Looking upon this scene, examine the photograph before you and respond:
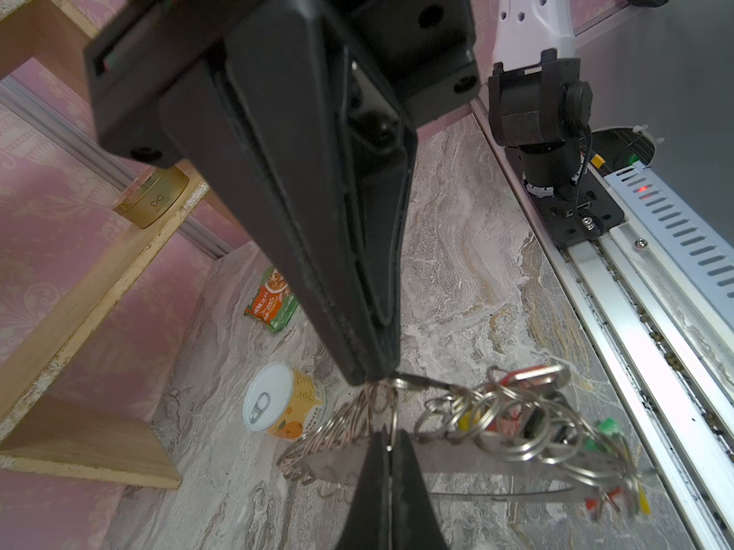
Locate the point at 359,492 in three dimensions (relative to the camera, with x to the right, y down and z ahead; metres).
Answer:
(-0.001, 0.046, 0.071)

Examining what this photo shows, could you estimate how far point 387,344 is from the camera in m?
0.086

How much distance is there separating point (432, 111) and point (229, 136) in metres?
0.069

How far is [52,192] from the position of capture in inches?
24.53

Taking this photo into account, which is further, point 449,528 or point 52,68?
point 52,68

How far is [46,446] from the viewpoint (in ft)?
1.281

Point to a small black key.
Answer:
(534, 422)

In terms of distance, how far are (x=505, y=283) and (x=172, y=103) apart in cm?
34.3

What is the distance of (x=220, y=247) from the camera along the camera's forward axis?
34.37 inches

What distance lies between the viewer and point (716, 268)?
23.9cm

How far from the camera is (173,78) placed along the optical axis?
0.235ft

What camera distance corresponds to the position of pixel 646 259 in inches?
10.75

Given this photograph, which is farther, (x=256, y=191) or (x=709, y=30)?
(x=709, y=30)

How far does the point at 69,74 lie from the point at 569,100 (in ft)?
2.020

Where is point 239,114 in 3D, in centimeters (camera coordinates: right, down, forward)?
(-2.7, -3.3, 6.9)

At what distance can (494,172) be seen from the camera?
44.8 cm

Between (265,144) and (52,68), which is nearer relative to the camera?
(265,144)

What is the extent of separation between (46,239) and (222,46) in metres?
0.747
